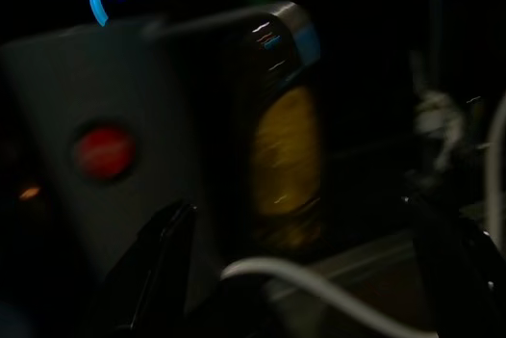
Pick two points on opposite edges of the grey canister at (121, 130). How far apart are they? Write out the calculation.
Physical size ≈ 10.5 cm
Edges: (45, 164), (184, 103)
Apparent size = √((184 - 45)² + (164 - 103)²) = 152 px
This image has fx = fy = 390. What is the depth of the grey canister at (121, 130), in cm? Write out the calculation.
Depth = focal length · physical size / apparent size = 390 · 10.5 / 152 = 26.9 cm
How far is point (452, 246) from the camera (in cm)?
8.4
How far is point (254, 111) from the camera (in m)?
0.376
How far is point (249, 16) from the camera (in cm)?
23.4
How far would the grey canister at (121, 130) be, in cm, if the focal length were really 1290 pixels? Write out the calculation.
Depth = focal length · physical size / apparent size = 1290 · 10.5 / 152 = 89.1 cm
